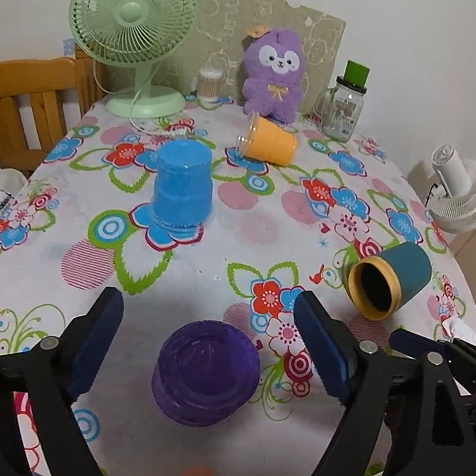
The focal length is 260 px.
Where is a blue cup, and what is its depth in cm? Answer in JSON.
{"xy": [183, 184], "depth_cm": 24.4}
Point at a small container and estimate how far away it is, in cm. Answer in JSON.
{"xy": [339, 105], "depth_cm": 46.9}
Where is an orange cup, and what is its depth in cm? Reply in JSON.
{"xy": [266, 142], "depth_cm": 36.0}
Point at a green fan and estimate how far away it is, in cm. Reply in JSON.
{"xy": [134, 6], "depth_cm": 28.3}
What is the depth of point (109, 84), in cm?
57.1
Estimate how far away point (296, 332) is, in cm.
21.2
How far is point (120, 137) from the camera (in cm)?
41.3
